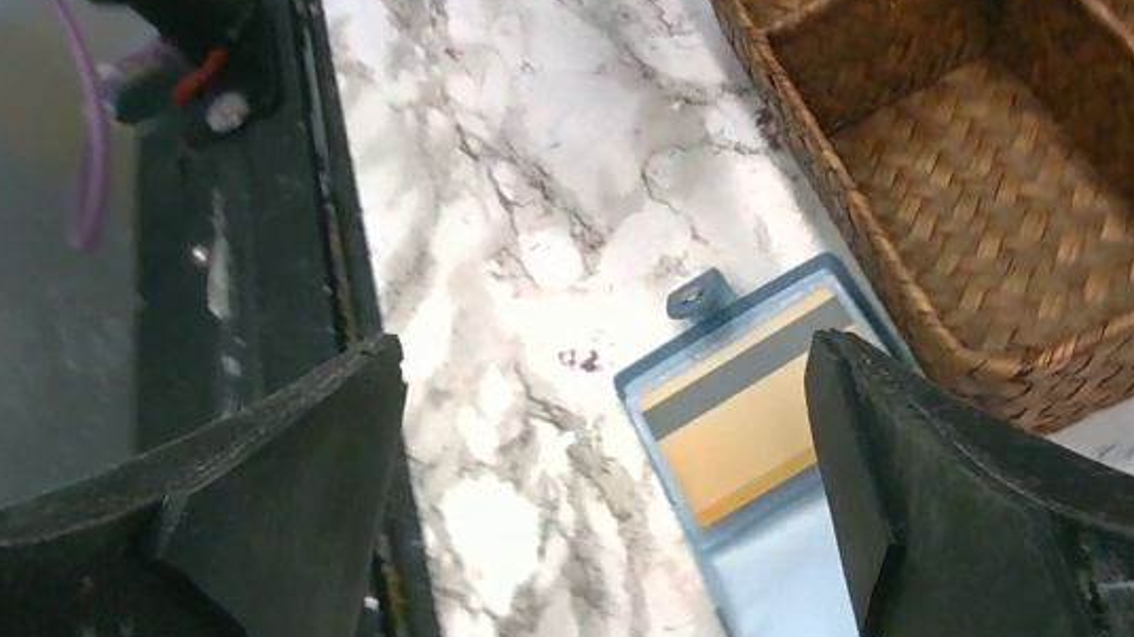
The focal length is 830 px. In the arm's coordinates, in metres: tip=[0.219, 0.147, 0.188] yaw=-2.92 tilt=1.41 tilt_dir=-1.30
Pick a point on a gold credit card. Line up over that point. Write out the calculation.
Gold credit card: pixel (726, 422)
Where the gripper would land: (772, 530)
Offset right in the picture ≈ -0.013 m
Offset up in the picture ≈ 0.039 m
Picture right, in the arm's axes = (cos(yaw), sin(yaw)) = (cos(-2.92), sin(-2.92)) = (-0.976, -0.220)
Picture up, in the arm's axes = (-sin(yaw), cos(yaw)) = (0.220, -0.976)
Move = offset right × picture right + offset up × picture up = -0.013 × (-0.976, -0.220) + 0.039 × (0.220, -0.976) = (0.021, -0.035) m
New position = tip + move = (0.219, 0.147) + (0.021, -0.035) = (0.240, 0.112) m
Length of the move = √(0.021² + (-0.035)²) = 0.041 m
Lined up before moving (within 0.02 m)? 0.041 ≥ 0.02, so no
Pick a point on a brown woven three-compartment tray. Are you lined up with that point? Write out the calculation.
Brown woven three-compartment tray: pixel (1041, 104)
Where the gripper would land: (772, 530)
Offset right in the picture ≈ 0.122 m
Offset up in the picture ≈ 0.155 m
Picture right, in the arm's axes = (cos(yaw), sin(yaw)) = (cos(-2.92), sin(-2.92)) = (-0.976, -0.220)
Picture up, in the arm's axes = (-sin(yaw), cos(yaw)) = (0.220, -0.976)
Move = offset right × picture right + offset up × picture up = 0.122 × (-0.976, -0.220) + 0.155 × (0.220, -0.976) = (-0.085, -0.178) m
New position = tip + move = (0.219, 0.147) + (-0.085, -0.178) = (0.134, -0.031) m
Length of the move = √((-0.085)² + (-0.178)²) = 0.197 m
Lined up (within 0.02 m)? 0.197 ≥ 0.02, so no
